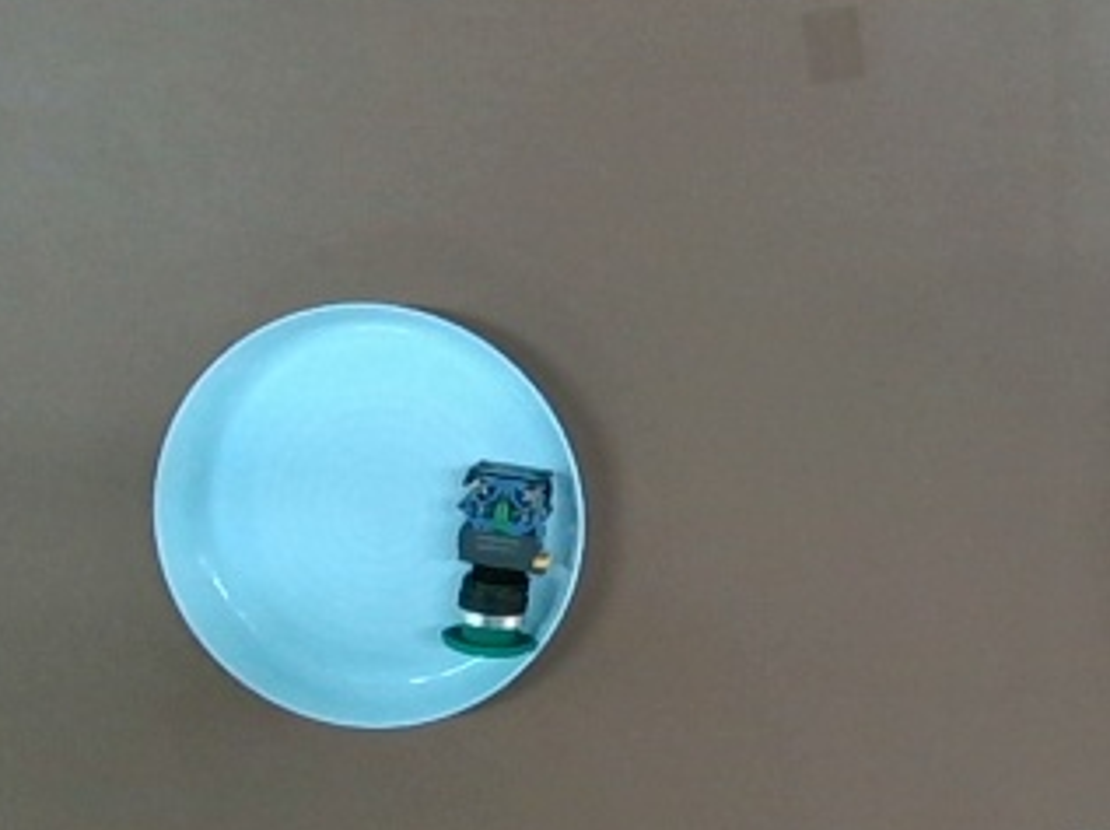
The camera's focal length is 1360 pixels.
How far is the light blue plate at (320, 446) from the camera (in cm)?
59.3
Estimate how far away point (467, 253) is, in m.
0.584
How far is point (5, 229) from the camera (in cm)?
58.7
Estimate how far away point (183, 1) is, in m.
0.574
